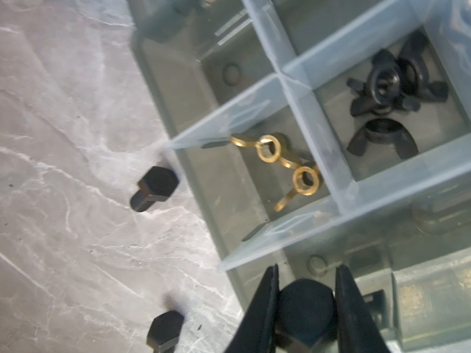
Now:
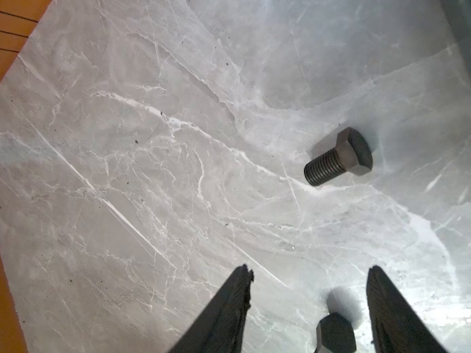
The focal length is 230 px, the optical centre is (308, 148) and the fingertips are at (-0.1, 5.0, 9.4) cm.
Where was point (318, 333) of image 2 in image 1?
[150, 329]
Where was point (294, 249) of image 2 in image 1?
[141, 264]
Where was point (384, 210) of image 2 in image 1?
[193, 224]
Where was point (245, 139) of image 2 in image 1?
[98, 177]
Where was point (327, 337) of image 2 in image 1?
[154, 330]
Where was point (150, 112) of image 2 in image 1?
[21, 158]
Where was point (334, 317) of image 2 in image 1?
[167, 313]
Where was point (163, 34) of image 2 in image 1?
[27, 91]
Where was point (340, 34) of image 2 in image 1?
[151, 95]
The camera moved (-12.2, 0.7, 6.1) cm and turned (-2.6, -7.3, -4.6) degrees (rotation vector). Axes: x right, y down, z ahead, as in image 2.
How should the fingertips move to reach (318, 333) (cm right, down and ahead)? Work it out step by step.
Same point in image 1: (150, 329)
Lens distortion: small
Corrected for the turn = (150, 329) rotated by (2.6, 7.3, 4.6) degrees = (182, 289)
Shift in x = 182 - 318 = -136 px
Pixels from centre = 182 - 308 = -126 px
Depth = (focal length * move right - pixels from centre * move ahead) / shift = (230 * (-12.2) - (-126) * 6.1) / (-136) = (-2806 - (-768.6)) / (-136) = -2037.4 / (-136) = 15.0 cm
Right of the camera: about 0.7 cm
Down from the camera: about 11.3 cm
From the fingertips = (right, down, depth) - fingertips = (0.7, 11.3, 15.0) - (-0.1, 5.0, 9.4) = (0.8, 6.3, 5.6) cm
If I closed now, would that point be between the fingertips? no
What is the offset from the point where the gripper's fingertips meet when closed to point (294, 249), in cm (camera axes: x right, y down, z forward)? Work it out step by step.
Same point in image 1: (141, 264)
Lens distortion: small
Corrected for the turn = (141, 264) rotated by (2.6, 7.3, 4.6) degrees = (178, 232)
Shift in x = 178 - 294 = -116 px
Pixels from centre = 178 - 308 = -130 px
Depth = (focal length * move right - pixels from centre * move ahead) / shift = (230 * (-12.2) - (-130) * 6.1) / (-116) = (-2806 - (-793)) / (-116) = -2013 / (-116) = 17.4 cm
Right of the camera: about -1.0 cm
Down from the camera: about 7.2 cm
From the fingertips = (right, down, depth) - fingertips = (-1.0, 7.2, 17.4) - (-0.1, 5.0, 9.4) = (-0.9, 2.2, 8.0) cm
If I closed now, would that point be between the fingertips? no
